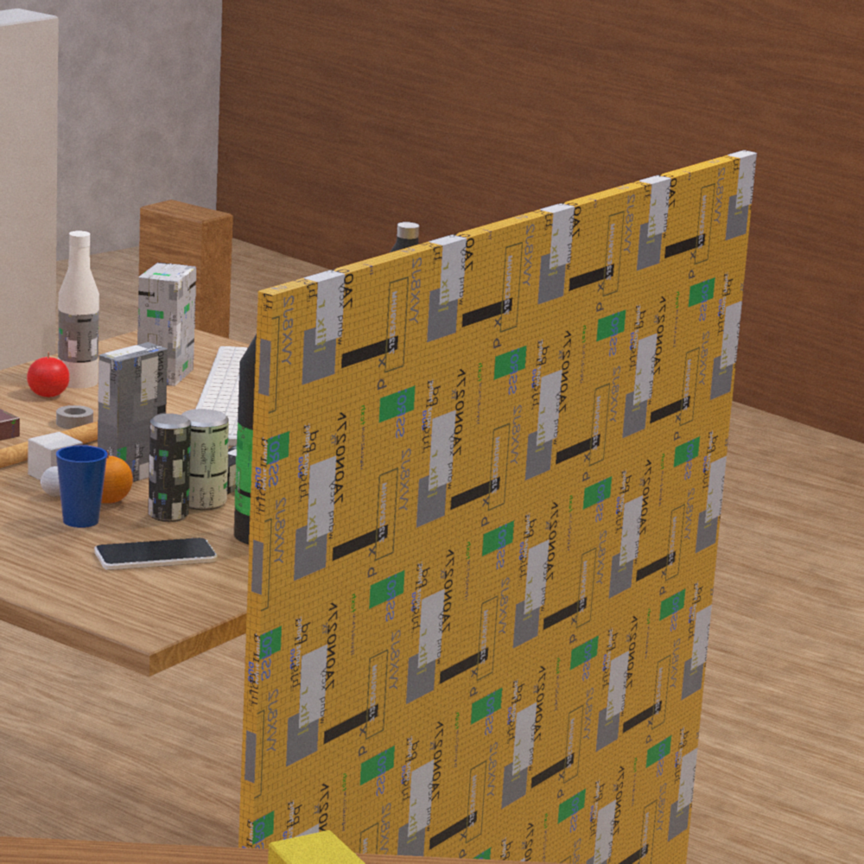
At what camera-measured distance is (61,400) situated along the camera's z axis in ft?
12.337

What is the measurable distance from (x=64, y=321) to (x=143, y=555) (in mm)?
714

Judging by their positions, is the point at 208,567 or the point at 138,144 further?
the point at 138,144

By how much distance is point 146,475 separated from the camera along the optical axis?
3.464 meters

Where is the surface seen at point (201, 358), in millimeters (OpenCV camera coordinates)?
(-361, -116, 3996)

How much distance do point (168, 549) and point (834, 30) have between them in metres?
3.215

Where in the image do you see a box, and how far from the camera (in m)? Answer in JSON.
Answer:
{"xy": [168, 314], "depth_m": 3.819}

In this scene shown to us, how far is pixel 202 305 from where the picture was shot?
213.65 inches

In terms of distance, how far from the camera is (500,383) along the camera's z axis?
3072 millimetres

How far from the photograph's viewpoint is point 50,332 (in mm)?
5870

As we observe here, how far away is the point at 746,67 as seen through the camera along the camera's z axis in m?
6.149

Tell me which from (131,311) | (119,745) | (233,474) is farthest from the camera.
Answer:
(131,311)

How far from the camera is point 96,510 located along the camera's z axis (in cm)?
328.0

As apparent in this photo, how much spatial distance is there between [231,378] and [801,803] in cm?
124.5

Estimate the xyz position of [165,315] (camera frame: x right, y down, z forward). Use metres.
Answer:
(-0.400, -0.174, 3.821)

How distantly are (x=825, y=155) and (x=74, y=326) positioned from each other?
8.946 ft

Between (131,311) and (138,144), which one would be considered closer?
(131,311)

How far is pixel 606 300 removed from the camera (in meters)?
3.230
